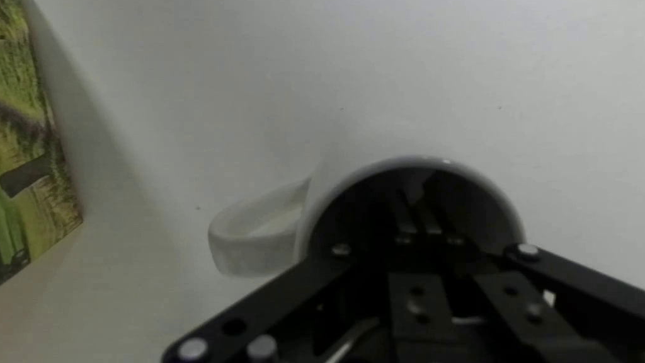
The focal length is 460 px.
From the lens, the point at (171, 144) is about 238 mm away.
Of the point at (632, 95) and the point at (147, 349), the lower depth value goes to the point at (632, 95).
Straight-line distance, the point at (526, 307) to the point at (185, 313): 222 mm.
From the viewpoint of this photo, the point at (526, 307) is 97 mm away.
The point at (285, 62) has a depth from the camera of 222 mm.
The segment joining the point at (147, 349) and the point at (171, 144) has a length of 132 mm.
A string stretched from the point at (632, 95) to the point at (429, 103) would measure 99 mm.
